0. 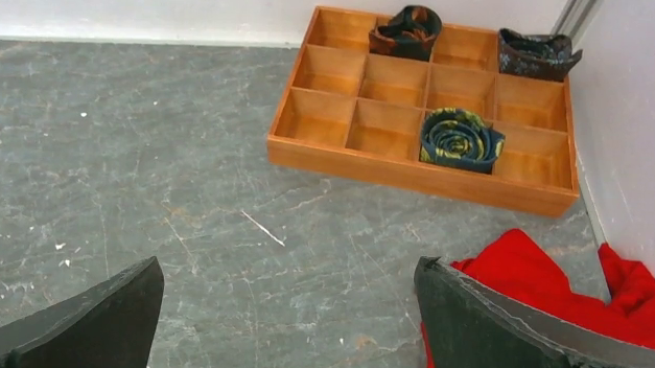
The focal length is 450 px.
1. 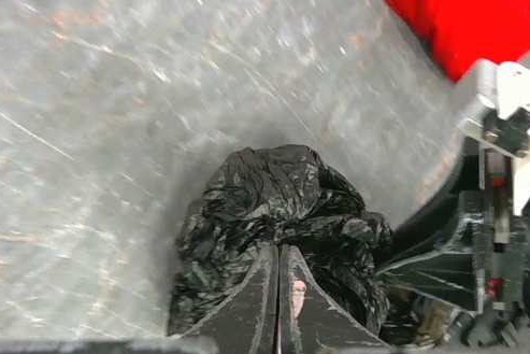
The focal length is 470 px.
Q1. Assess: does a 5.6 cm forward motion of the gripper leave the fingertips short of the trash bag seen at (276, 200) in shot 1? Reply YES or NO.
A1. YES

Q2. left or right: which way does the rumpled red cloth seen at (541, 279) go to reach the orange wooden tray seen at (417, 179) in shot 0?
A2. left

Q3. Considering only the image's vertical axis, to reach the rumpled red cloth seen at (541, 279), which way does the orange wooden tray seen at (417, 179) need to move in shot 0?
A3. down

